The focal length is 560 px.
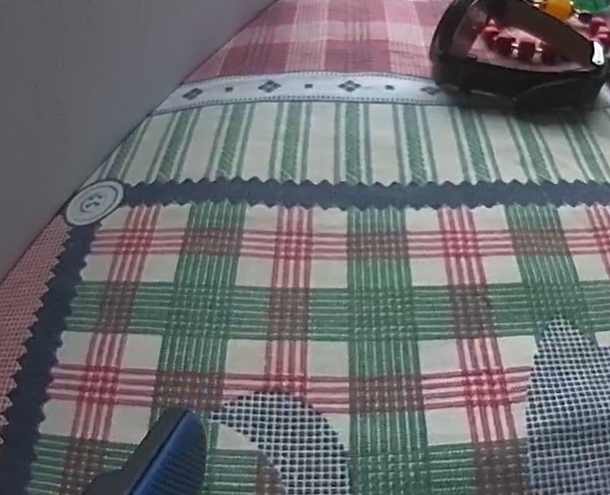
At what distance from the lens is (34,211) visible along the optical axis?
178 mm

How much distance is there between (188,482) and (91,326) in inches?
2.51

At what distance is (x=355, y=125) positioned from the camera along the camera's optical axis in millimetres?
205

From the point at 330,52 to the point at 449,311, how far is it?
5.65 inches

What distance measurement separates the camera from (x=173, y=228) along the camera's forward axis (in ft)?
0.576

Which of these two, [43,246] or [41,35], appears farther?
[43,246]

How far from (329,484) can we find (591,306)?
3.50 inches

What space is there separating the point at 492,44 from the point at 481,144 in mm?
80

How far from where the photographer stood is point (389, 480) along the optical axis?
118 mm

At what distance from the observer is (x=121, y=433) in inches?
5.18

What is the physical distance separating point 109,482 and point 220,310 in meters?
0.071

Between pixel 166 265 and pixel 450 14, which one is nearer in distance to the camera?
pixel 166 265

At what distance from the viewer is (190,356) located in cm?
14.5

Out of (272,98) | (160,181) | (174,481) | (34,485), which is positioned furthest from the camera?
(272,98)

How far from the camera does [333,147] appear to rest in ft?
0.647

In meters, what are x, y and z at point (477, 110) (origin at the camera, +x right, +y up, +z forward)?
(0.066, 0.054, 0.208)

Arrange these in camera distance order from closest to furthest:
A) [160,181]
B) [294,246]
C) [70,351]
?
1. [70,351]
2. [294,246]
3. [160,181]

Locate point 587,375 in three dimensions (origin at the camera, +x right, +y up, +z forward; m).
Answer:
(0.072, -0.033, 0.128)

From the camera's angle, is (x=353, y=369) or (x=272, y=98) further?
(x=272, y=98)

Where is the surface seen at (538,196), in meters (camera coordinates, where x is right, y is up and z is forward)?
(0.077, 0.017, 0.173)

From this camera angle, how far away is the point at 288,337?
148mm

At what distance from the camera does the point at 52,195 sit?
0.605 feet

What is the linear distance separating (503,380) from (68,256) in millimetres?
137
